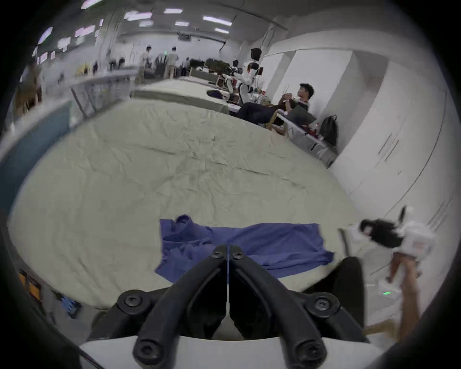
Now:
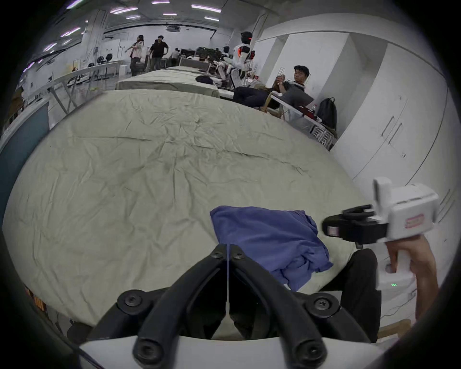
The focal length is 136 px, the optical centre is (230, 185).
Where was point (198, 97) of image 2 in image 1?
[211, 114]
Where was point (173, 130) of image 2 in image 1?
[194, 146]
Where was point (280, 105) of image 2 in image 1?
[284, 123]
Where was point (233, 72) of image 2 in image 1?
[242, 87]
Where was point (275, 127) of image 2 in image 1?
[279, 146]
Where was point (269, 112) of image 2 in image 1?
[274, 129]
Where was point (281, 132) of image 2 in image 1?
[285, 150]
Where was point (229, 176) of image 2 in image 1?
[242, 190]
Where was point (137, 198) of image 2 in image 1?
[169, 203]
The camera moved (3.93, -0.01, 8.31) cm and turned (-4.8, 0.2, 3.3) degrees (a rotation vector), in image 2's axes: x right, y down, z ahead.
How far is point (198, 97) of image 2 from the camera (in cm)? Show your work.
Same point in image 1: (211, 114)
Lens distortion: too large to triangulate
Depth by eye ≈ 77.2 cm
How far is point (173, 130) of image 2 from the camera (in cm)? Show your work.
Same point in image 1: (194, 146)
Lens distortion: too large to triangulate
Depth by eye ≈ 42.4 cm
